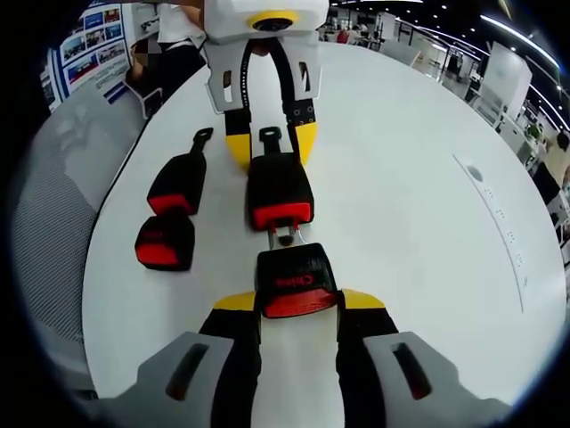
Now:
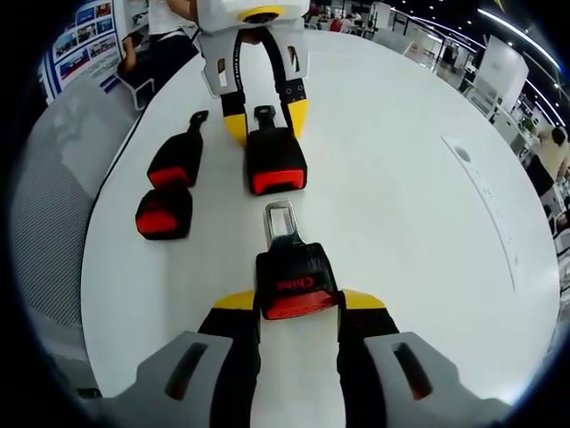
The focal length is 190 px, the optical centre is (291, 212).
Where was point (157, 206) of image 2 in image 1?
[157, 237]
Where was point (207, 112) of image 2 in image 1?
[211, 130]
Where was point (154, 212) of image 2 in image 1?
[154, 243]
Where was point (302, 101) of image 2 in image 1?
[311, 124]
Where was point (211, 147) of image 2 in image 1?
[214, 169]
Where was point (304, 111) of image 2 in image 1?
[312, 134]
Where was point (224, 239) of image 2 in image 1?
[227, 274]
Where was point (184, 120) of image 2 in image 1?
[188, 138]
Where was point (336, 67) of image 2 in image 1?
[344, 80]
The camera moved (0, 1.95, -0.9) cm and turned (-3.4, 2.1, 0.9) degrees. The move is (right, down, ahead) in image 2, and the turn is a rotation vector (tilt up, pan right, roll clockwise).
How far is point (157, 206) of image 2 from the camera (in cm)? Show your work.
In image 1: (157, 237)
Lens distortion: too large to triangulate
Depth ≈ 13.0 cm
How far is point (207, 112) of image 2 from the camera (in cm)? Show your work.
In image 1: (211, 130)
Lens distortion: too large to triangulate
Depth ≈ 24.3 cm
